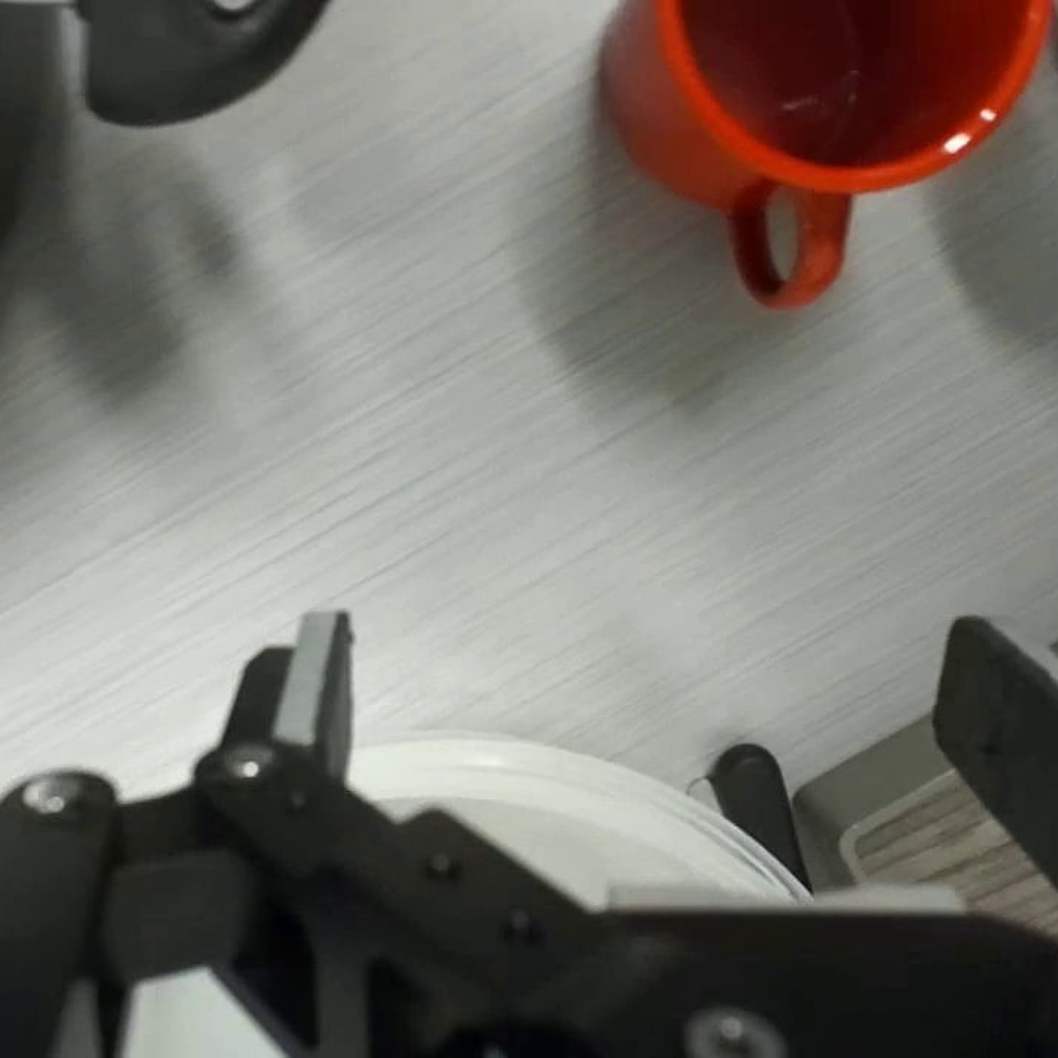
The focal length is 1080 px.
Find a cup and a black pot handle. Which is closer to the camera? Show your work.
Cup: at (820, 100), depth ≈ 31.8 cm
Black pot handle: at (180, 53), depth ≈ 21.1 cm
Compare the depths: 21.1 < 31.8
Answer: black pot handle
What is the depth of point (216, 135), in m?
0.314
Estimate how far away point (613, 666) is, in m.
0.353
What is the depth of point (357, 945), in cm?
9.4
